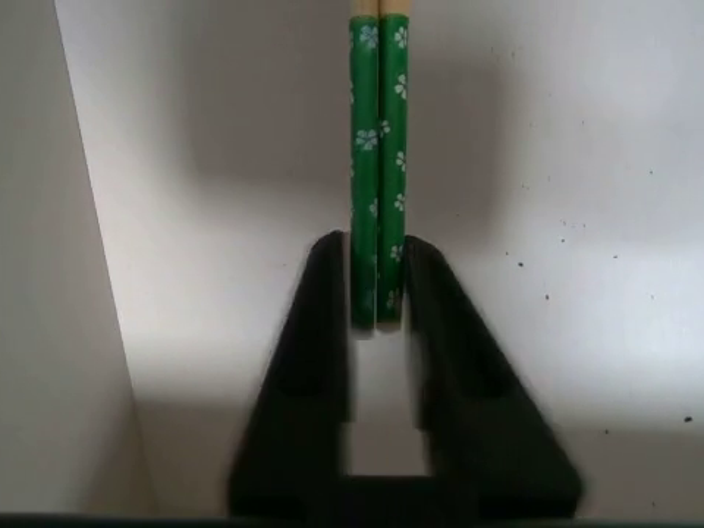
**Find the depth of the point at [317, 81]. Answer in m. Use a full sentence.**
The depth of the point at [317, 81] is 0.143 meters.

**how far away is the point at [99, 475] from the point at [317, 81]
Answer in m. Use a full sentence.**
In the real scene, the point at [317, 81] and the point at [99, 475] are separated by 0.154 meters, point to point.

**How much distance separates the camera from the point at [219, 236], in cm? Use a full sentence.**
From where the picture was taken, the point at [219, 236] is about 16.1 centimeters away.

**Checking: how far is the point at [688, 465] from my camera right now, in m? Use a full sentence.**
In camera coordinates, the point at [688, 465] has a depth of 0.174 meters.

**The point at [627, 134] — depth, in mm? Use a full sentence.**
The distance between the lens and the point at [627, 134] is 143 millimeters.

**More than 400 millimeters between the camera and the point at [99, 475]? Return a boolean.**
false

